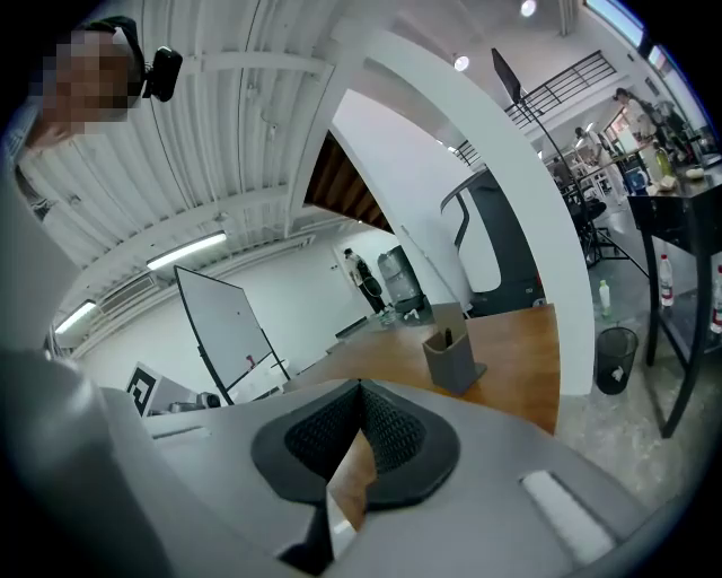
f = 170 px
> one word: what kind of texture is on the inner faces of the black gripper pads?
Mesh
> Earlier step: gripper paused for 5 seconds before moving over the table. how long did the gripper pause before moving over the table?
It paused for 5 seconds.
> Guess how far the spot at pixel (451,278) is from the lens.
Around 140 centimetres
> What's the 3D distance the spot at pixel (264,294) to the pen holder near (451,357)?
Around 367 centimetres
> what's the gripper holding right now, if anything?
Nothing, it's empty.
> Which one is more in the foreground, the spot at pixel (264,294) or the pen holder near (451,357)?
The pen holder near (451,357)
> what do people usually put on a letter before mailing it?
A postage stamp
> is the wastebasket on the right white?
No, it's black.
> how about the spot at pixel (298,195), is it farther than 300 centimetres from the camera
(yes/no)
No
